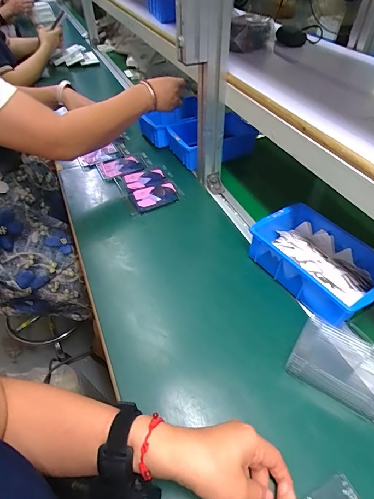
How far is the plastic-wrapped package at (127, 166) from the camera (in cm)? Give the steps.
Opposite edges: (100, 174), (147, 158)
Physical size ≈ 12.0 cm
Apparent size = √((147 − 100)² + (174 − 158)²) = 50 px
Focal length ≈ 310 px
Distance from the camera = focal length × physical size ÷ apparent size = 310 × 12.0 ÷ 50 = 74.4 cm
